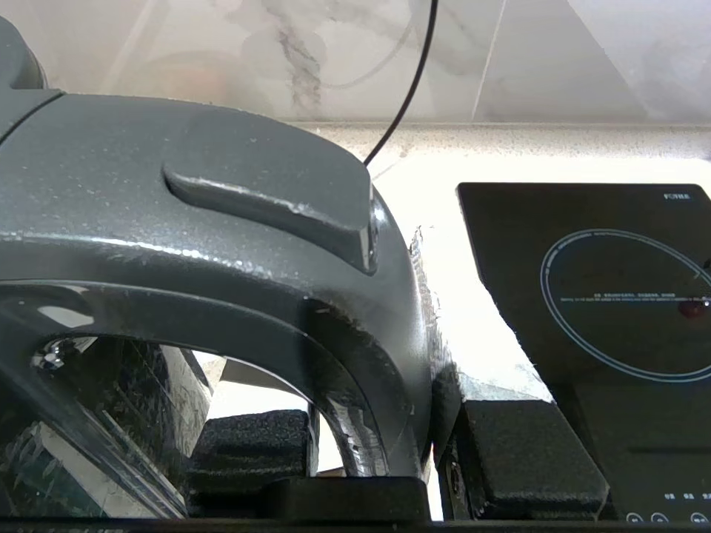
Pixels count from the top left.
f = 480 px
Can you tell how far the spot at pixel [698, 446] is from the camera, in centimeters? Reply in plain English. The distance from the camera to the spot at pixel [698, 446] is 41.7 centimeters.
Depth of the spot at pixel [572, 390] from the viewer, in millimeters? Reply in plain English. Seen from the camera, the spot at pixel [572, 390] lies at a depth of 441 millimeters.
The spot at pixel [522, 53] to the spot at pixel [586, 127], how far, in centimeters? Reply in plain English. The vector from the spot at pixel [522, 53] to the spot at pixel [586, 127] has a length of 15.1 centimeters.
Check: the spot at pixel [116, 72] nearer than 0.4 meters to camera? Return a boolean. False
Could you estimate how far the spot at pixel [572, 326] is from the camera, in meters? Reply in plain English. The estimated depth of the spot at pixel [572, 326] from the camera is 0.486 meters.
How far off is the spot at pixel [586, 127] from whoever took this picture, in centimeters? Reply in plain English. Along the camera's viewing axis, the spot at pixel [586, 127] is 64.0 centimeters out.
